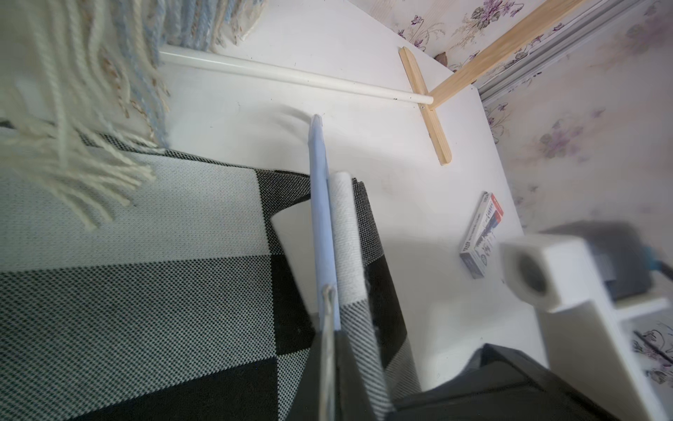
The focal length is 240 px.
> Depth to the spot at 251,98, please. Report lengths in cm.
24.3 cm
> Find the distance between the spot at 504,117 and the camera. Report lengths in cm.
67.6 cm
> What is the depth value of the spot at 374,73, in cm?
38.4 cm
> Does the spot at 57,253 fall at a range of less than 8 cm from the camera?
no
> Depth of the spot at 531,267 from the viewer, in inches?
4.7 in
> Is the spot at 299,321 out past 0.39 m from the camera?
no
